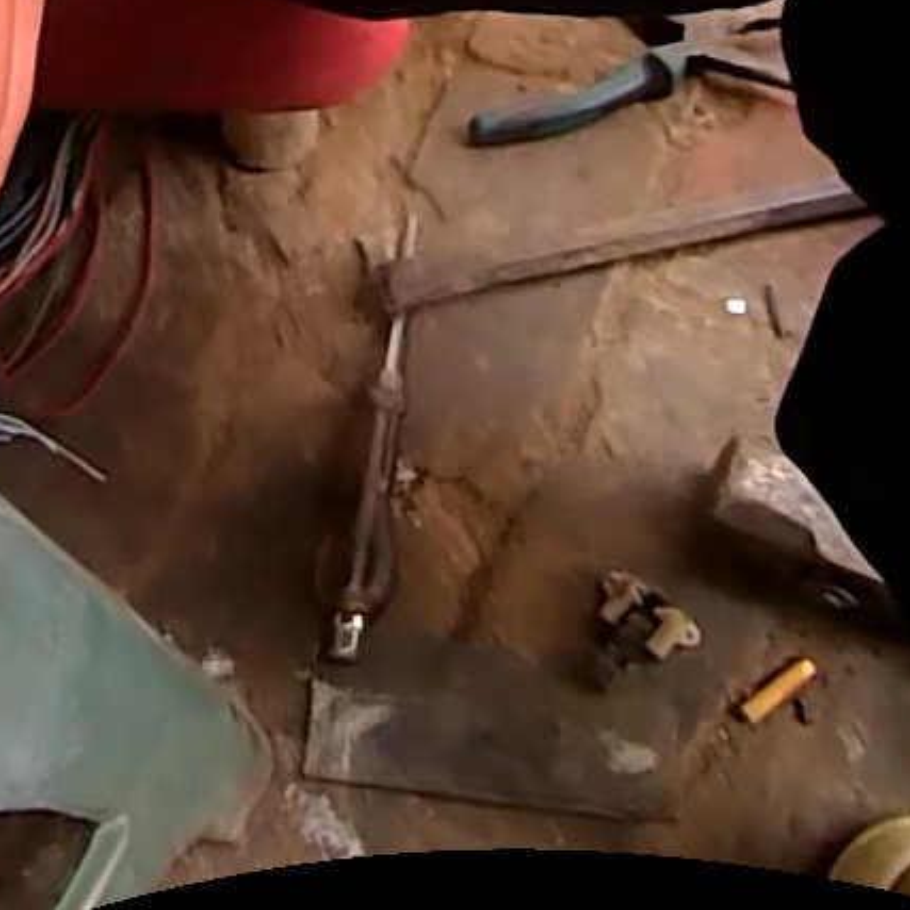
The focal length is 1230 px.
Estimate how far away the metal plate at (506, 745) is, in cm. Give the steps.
Edge pixels: (306, 731), (665, 792)
Physical size ≈ 13.9 cm
Apparent size = √((665 - 306)² + (792 - 731)²) = 364 px
Distance = focal length × physical size / apparent size = 1230 × 13.9 / 364 = 47.0 cm
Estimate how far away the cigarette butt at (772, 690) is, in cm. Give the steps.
Edge pixels: (742, 719), (813, 661)
Physical size ≈ 3.6 cm
Apparent size = √((813 - 742)² + (719 - 661)²) = 92 px
Distance = focal length × physical size / apparent size = 1230 × 3.6 / 92 = 48.1 cm
